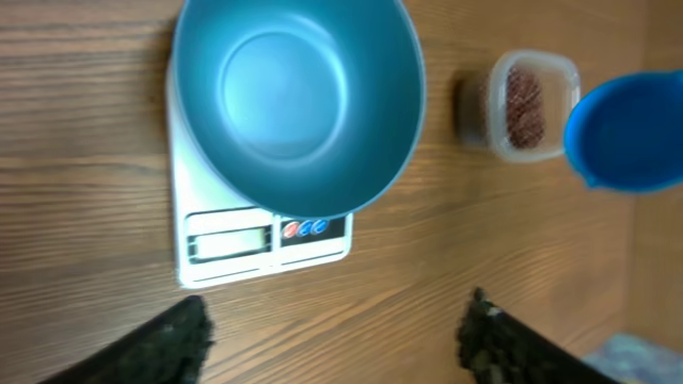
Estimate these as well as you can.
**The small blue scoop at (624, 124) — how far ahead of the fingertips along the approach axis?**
7.6 inches or so.

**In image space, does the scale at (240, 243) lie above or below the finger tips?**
The scale at (240, 243) appears above the finger tips in the image.

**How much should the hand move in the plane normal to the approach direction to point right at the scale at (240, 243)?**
To center the scale at (240, 243) on the tool axis, the gripper moves 3.2 inches to the left and 3.5 inches down.

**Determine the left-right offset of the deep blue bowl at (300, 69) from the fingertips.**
Roughly 1.3 inches to the left.

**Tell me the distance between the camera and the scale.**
Its depth is about 11.0 inches.

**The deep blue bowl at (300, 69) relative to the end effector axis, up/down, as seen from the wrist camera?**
Go 1.6 inches up.

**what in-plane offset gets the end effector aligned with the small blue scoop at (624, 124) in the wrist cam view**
8.7 inches to the right and 0.1 inches up to line up with the small blue scoop at (624, 124).

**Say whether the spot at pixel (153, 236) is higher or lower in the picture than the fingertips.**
In the picture, the spot at pixel (153, 236) appears higher than the fingertips.

